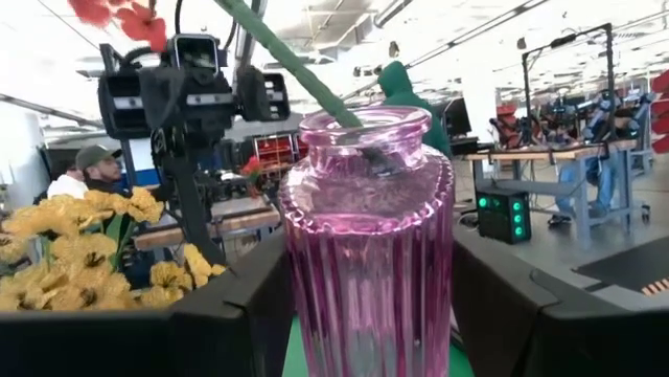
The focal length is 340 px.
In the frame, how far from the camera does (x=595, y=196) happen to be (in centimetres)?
292.9

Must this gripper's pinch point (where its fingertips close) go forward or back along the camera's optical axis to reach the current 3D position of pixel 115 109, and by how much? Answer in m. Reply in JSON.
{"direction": "forward", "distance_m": 0.198}

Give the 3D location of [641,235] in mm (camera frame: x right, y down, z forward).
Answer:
(2550, 406, 2780)

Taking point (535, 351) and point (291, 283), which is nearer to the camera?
point (535, 351)

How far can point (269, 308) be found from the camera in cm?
6.9

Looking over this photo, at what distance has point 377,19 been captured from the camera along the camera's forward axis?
14.904 feet

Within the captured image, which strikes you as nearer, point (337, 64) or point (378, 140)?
point (378, 140)

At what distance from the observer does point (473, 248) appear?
8.5cm

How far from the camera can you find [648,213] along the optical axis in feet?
10.553

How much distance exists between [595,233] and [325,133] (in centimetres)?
375.1

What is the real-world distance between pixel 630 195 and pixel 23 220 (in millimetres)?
3843

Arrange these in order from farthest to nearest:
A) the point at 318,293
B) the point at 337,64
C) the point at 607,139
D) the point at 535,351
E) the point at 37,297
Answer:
1. the point at 337,64
2. the point at 607,139
3. the point at 37,297
4. the point at 318,293
5. the point at 535,351

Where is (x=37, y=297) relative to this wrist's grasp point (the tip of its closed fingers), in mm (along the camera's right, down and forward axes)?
(-190, 49, 94)

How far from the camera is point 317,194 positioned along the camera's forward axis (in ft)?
0.275

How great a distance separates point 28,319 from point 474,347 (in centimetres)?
8.5

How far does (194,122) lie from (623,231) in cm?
371.7

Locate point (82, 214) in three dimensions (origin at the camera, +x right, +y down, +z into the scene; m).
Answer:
(-0.194, 0.022, 0.259)

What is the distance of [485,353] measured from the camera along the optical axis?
77 millimetres

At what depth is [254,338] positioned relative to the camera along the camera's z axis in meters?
0.062

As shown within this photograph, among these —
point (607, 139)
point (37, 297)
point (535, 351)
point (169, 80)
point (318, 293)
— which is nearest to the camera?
point (535, 351)

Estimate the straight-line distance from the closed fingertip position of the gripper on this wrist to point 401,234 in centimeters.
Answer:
3.4

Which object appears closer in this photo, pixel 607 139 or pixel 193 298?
pixel 193 298

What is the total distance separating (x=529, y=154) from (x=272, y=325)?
3395mm

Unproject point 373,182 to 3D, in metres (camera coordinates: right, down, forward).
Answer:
(0.010, -0.001, 0.082)

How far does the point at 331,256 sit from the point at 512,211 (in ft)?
11.131

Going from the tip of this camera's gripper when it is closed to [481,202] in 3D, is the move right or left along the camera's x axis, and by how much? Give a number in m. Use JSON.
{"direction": "right", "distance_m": 1.476}

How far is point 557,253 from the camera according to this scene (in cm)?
272.2
